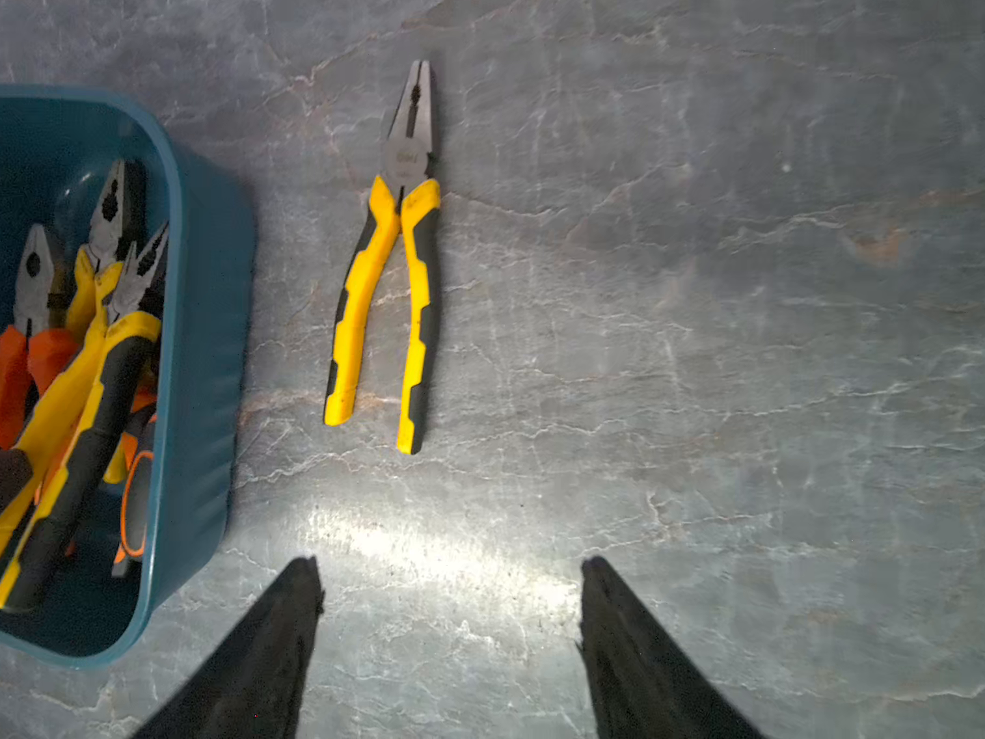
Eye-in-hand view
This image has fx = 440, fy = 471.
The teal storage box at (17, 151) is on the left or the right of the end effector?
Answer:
left
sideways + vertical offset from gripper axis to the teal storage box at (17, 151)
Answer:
left: 23.4 cm; up: 6.6 cm
